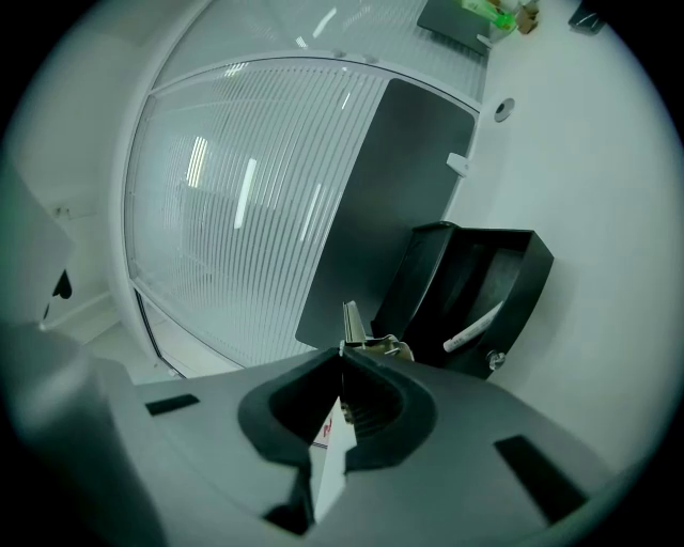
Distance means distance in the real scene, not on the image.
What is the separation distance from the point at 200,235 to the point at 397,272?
66.7cm

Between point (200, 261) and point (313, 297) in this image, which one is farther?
point (200, 261)

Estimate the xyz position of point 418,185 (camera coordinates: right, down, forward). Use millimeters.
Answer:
(177, -195, 321)

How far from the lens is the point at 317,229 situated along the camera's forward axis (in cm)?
41.7

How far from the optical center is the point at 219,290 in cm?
53.6

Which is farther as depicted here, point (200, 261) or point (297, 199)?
point (200, 261)

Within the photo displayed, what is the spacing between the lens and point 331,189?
0.380 meters

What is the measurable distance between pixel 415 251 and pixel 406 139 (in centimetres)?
26.0

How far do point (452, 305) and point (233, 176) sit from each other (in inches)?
24.78

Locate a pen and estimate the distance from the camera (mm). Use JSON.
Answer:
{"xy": [472, 327], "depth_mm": 160}

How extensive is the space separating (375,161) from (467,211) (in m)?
0.222

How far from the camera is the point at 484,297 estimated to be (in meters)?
0.171

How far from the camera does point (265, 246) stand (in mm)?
455

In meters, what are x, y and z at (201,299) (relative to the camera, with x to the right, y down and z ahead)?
(-0.609, 0.126, 0.572)

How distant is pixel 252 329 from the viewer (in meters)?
0.568

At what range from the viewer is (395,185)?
1.077 ft

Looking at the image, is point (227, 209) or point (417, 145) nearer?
point (417, 145)

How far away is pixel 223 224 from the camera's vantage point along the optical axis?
1.483ft
